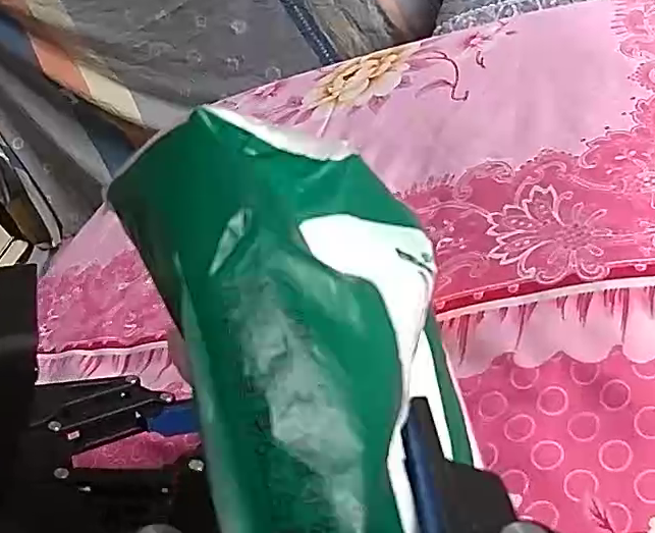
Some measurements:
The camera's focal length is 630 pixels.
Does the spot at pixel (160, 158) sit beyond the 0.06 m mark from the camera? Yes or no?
yes
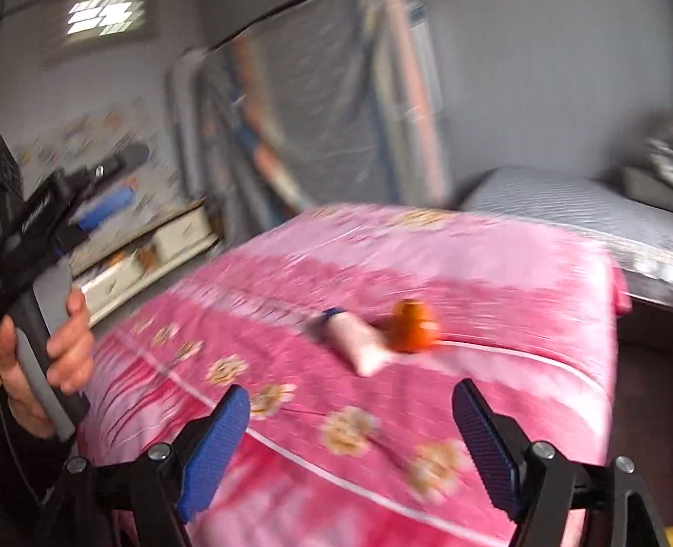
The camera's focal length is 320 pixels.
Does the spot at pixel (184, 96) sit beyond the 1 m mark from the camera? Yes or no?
yes
